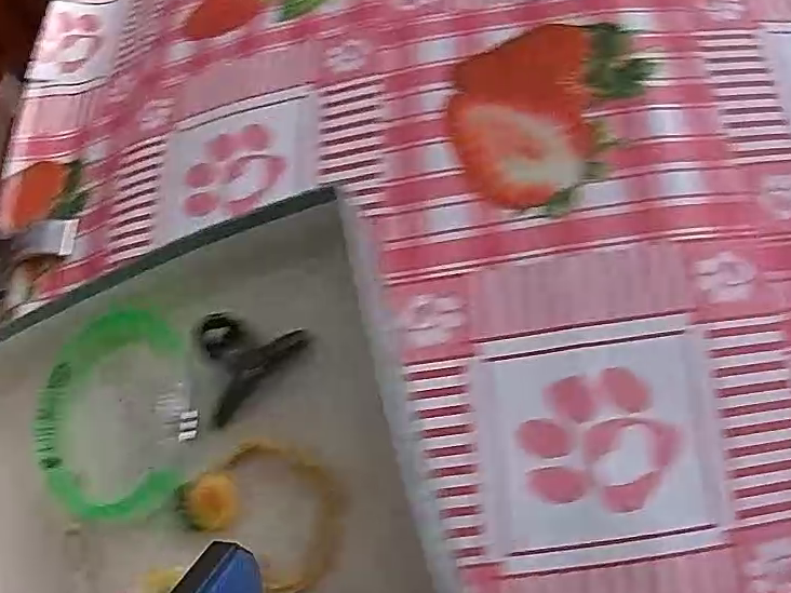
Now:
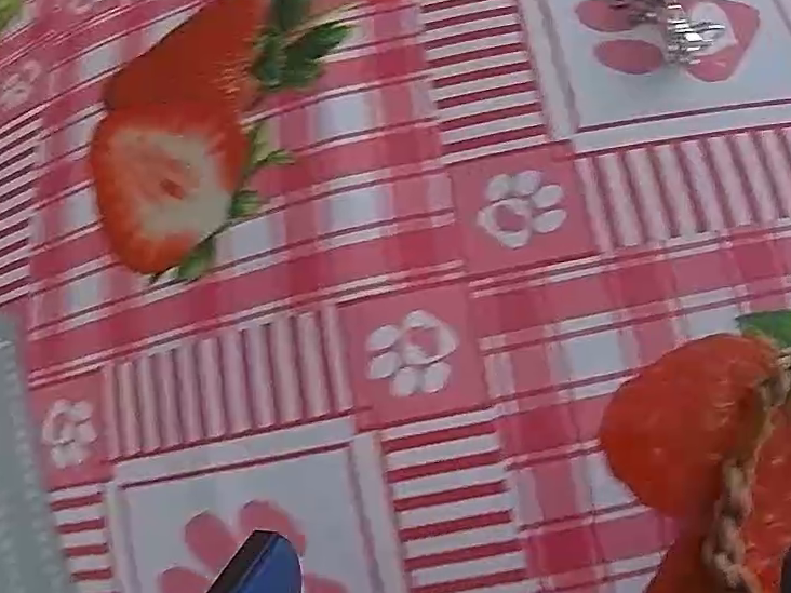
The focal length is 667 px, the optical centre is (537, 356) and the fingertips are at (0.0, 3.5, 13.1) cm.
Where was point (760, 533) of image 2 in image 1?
out of view
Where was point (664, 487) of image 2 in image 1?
out of view
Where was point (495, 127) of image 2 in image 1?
[765, 145]
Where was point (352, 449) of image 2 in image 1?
[686, 335]
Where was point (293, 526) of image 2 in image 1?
[641, 386]
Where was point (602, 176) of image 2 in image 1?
out of view
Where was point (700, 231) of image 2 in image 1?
out of view
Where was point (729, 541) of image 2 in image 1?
out of view
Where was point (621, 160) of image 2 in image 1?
out of view
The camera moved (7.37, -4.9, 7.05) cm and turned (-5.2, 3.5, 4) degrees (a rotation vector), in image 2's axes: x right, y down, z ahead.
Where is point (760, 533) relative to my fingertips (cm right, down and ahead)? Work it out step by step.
Match in image 1: out of view, so can't triangulate
Estimated depth: about 13.3 cm
Right of the camera: about 4.7 cm
Down from the camera: about 3.7 cm
From the fingertips = (right, down, depth) - fingertips = (4.7, 3.7, 13.3) - (0.0, 3.5, 13.1) = (4.7, 0.2, 0.2) cm
Between the fingers? maybe
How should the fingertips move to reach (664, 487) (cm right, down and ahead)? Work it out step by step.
Match in image 1: out of view, so can't triangulate
Estimated depth: about 13.7 cm
Right of the camera = (x - centre x) * depth / focal length = (664 - 537) * 13.7 / 667 = 2.6 cm
Down from the camera = (y - centre y) * depth / focal length = (487 - 356) * 13.7 / 667 = 2.7 cm
From the fingertips = (right, down, depth) - fingertips = (2.6, 2.7, 13.7) - (0.0, 3.5, 13.1) = (2.6, -0.8, 0.6) cm
Between the fingers? maybe
